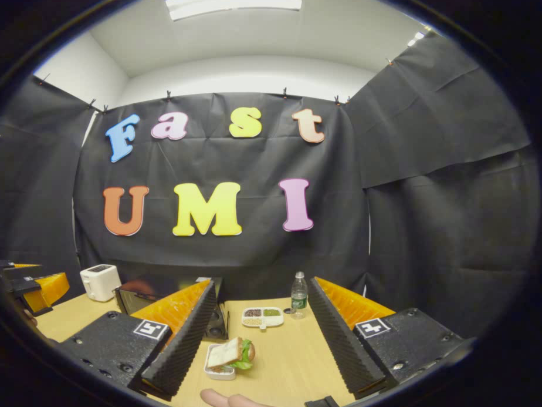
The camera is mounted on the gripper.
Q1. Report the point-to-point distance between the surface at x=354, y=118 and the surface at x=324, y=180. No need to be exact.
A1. A straight line from the surface at x=354, y=118 to the surface at x=324, y=180 would be 23 in long.

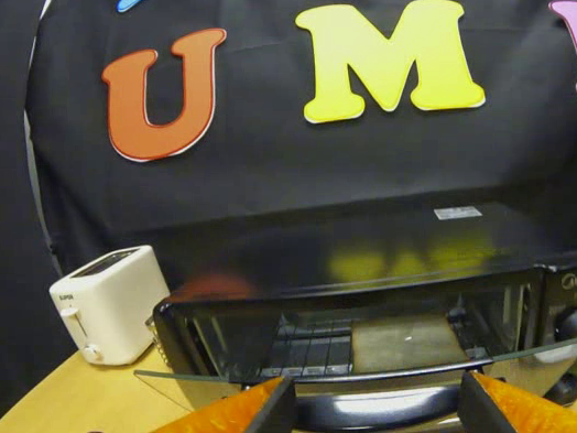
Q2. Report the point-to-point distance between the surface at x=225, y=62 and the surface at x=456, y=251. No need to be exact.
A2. A straight line from the surface at x=225, y=62 to the surface at x=456, y=251 would be 23 in long.

